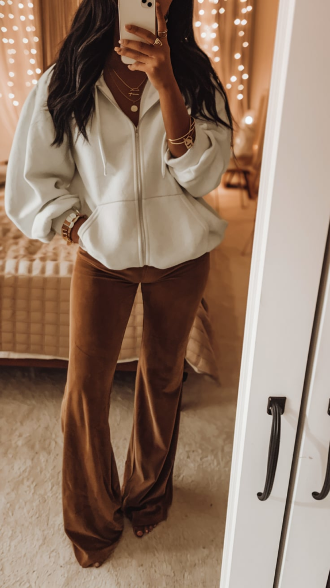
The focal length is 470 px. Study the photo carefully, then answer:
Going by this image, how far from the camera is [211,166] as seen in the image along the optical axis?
0.94 metres

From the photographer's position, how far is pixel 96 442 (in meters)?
1.10

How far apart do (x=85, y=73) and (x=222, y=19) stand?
2937 millimetres

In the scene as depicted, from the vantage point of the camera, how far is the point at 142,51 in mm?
797

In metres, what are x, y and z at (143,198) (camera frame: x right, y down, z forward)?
(-0.04, -0.19, 0.93)

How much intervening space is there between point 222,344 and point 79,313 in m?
1.24

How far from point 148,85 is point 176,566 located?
1.14 m

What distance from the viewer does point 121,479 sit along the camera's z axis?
1428 mm

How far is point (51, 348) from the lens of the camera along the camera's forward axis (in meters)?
1.71

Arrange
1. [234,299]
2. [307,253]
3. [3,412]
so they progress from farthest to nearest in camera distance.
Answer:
[234,299], [3,412], [307,253]

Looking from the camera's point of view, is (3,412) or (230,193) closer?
(3,412)

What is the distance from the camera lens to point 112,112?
3.00ft

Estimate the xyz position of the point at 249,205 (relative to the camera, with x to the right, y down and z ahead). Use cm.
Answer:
(72, -75, 399)

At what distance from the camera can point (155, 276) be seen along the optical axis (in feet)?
3.29

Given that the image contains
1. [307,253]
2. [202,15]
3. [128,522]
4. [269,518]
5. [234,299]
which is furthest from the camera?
[202,15]

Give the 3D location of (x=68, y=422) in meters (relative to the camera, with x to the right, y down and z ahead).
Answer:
(-0.22, 0.30, 1.08)

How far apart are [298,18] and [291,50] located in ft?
0.07

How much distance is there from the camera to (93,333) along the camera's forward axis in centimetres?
102

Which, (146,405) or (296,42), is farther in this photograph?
(146,405)

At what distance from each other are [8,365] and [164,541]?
90 centimetres

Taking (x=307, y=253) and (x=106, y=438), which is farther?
(x=106, y=438)

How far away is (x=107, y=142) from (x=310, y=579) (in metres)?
0.79

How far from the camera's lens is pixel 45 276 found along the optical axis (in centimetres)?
170
